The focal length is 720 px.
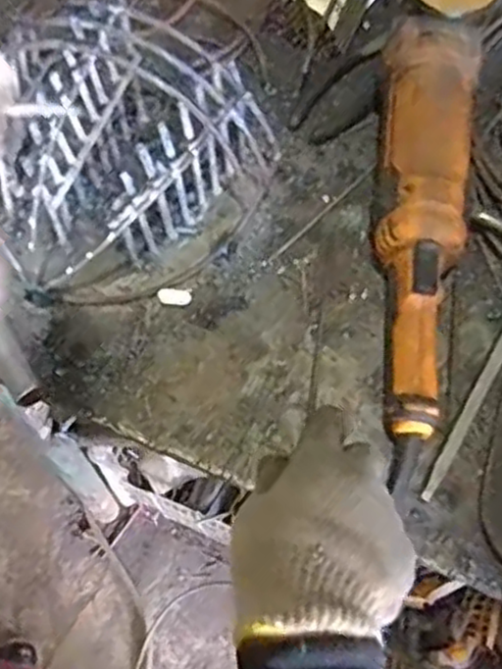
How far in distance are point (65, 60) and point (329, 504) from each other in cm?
34.4

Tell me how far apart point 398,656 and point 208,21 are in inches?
39.64

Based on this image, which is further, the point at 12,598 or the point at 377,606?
the point at 12,598

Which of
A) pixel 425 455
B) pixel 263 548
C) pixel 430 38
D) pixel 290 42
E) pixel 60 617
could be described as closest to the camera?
pixel 263 548

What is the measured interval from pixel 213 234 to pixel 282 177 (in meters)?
0.077

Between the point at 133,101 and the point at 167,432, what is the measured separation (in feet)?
0.937

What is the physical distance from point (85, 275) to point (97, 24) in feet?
0.569

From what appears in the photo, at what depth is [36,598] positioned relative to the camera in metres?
1.271

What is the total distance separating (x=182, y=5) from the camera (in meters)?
0.673

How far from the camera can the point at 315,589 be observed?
350mm

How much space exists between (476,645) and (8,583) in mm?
811

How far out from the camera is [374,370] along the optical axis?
0.507 m

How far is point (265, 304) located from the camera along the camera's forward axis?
0.534m

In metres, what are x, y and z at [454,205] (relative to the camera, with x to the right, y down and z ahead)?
(0.136, -0.085, 0.491)

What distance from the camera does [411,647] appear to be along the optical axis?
3.845ft

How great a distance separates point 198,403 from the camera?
495mm

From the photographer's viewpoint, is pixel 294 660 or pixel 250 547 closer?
pixel 294 660

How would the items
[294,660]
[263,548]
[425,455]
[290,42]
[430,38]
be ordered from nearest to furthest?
[294,660]
[263,548]
[425,455]
[430,38]
[290,42]

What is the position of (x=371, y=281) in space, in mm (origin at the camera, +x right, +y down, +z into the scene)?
(89, -39, 540)

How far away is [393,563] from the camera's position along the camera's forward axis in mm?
369

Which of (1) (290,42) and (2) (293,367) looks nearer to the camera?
(2) (293,367)

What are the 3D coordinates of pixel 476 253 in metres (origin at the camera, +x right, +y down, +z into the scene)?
(0.169, -0.060, 0.552)

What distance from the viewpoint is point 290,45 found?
0.649 meters
